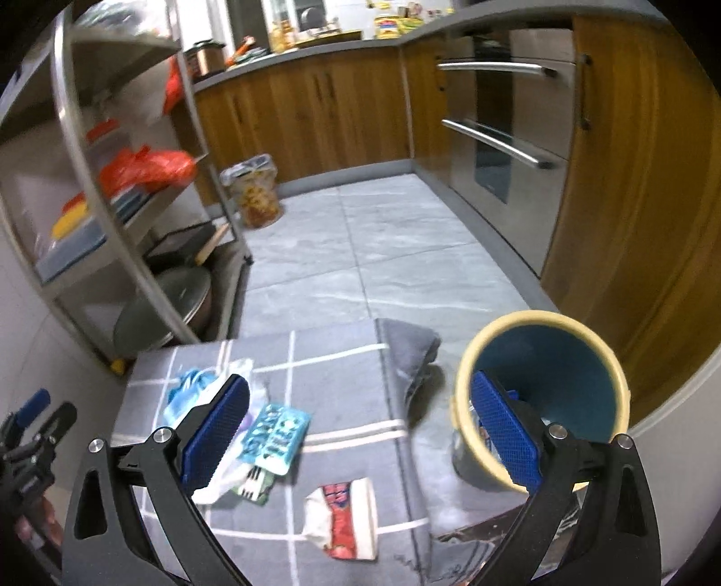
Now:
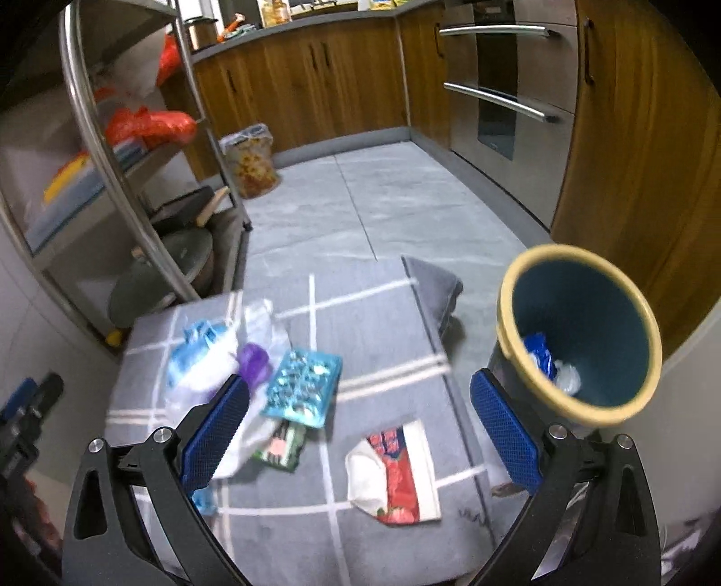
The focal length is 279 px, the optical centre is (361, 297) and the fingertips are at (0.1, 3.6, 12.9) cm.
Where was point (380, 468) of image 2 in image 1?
[329, 513]
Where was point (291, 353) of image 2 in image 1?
[268, 406]
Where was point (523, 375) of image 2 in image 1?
[467, 445]
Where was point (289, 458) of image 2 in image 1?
[259, 495]
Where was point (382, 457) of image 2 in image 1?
[331, 505]
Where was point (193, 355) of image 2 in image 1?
[186, 400]
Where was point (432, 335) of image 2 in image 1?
[391, 401]
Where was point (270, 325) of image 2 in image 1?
[251, 380]
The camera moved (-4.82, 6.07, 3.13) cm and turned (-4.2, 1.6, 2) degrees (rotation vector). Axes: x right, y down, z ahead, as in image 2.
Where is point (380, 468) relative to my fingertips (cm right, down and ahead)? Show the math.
Match in image 1: (329, 513)
Lens distortion: too large to triangulate
Estimated depth ≈ 19.9 cm
Right of the camera ≈ 1.5 cm
Down from the camera ≈ 14.1 cm
Offset = (right, down, depth) - fingertips = (1.5, 14.1, 19.9) - (0.1, 3.6, 12.9) = (1.4, 10.5, 7.0) cm
If I closed now, would that point be between the fingertips? no
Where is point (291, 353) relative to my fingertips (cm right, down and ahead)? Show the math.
Match in image 1: (268, 406)
Lens distortion: too large to triangulate
Estimated depth ≈ 31.1 cm
Right of the camera ≈ -8.1 cm
Down from the camera ≈ 6.4 cm
Offset = (right, down, depth) - fingertips = (-8.1, 6.4, 31.1) - (0.1, 3.6, 12.9) = (-8.2, 2.8, 18.2) cm
If I closed now, would that point be between the fingertips? no
